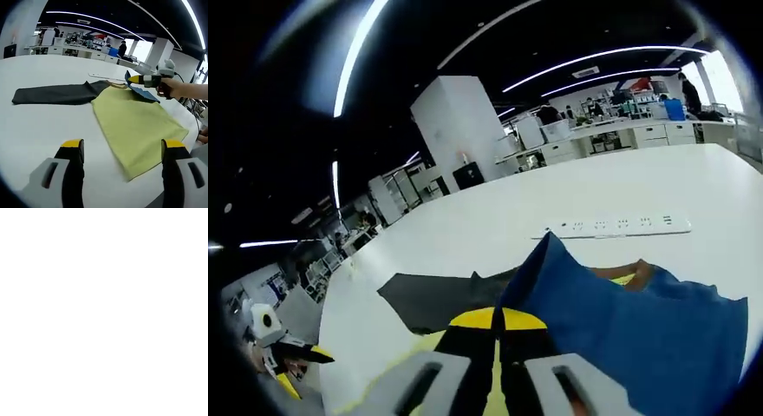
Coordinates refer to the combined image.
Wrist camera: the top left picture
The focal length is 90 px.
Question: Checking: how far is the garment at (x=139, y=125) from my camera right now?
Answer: Around 26.0 cm

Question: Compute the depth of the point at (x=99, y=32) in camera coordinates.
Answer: Around 534.0 cm

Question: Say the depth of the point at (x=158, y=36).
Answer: Around 323.3 cm

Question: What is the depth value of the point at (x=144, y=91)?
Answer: Around 52.7 cm

